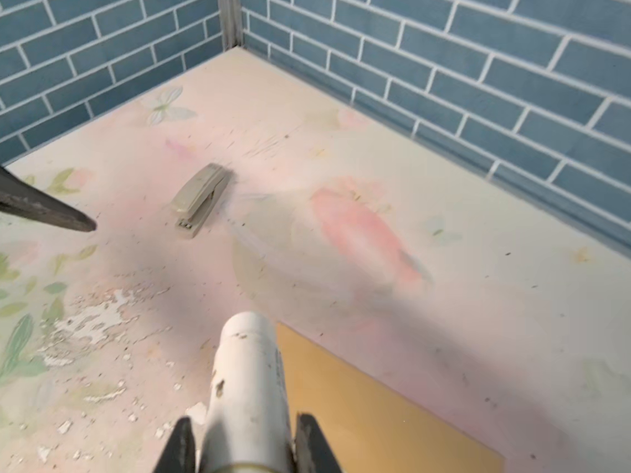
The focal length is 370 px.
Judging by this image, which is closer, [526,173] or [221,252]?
[221,252]

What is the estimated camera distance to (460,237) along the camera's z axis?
1.643 ft

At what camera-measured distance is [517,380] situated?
405mm

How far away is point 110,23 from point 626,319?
79.1cm

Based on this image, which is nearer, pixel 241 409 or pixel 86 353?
pixel 241 409

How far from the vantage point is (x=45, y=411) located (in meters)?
0.33

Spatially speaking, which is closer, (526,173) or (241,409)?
(241,409)

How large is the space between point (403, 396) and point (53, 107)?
0.67m

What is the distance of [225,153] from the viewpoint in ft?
1.83

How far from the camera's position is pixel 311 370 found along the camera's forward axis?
1.256 feet

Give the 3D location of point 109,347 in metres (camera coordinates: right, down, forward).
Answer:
(-0.220, 0.112, 0.367)

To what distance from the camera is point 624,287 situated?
1.577 ft

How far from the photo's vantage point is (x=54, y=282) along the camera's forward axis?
1.316 ft

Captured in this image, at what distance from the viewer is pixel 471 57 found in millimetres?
524

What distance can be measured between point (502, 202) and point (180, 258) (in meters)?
0.42

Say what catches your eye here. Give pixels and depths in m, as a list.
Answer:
- grey stapler [199,202]: 0.457 m

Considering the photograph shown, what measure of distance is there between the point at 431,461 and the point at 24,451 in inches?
14.31

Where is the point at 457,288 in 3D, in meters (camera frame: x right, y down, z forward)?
(0.150, 0.053, 0.458)
